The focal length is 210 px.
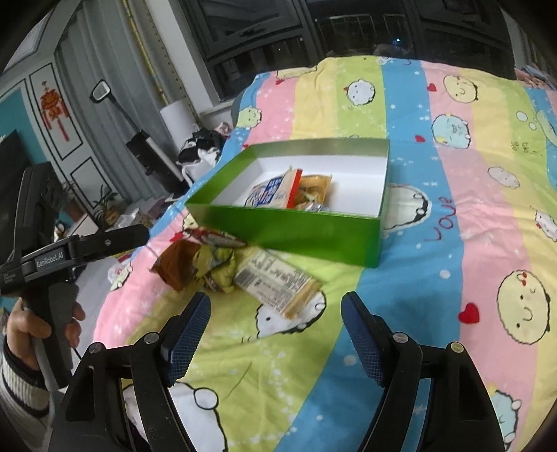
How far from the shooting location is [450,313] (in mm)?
144

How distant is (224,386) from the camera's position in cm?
15.9

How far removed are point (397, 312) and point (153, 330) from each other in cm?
28.8

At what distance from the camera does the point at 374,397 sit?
122 mm

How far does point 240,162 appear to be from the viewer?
385mm

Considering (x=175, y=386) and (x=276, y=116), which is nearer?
(x=175, y=386)

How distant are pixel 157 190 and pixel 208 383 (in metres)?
1.86

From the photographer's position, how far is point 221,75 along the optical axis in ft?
3.39

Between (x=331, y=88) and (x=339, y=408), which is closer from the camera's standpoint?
(x=339, y=408)

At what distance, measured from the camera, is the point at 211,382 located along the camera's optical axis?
0.538ft

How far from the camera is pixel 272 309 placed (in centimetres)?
22.0

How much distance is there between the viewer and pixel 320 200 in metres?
0.28

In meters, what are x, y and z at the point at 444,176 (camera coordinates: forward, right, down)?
(0.273, 0.285, -0.104)

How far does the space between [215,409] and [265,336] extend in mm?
91

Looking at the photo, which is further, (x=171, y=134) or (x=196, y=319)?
(x=171, y=134)

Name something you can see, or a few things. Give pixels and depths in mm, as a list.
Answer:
- brown packet (177, 264): 254 mm
- green box (288, 229): 228 mm
- blue-and-white snack packet (274, 191): 258 mm
- cartoon bedspread (452, 243): 191 mm
- pale labelled packet (278, 284): 221 mm

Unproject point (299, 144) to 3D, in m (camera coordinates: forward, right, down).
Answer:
(0.354, 0.041, -0.167)

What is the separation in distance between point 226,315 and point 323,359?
12.0 centimetres
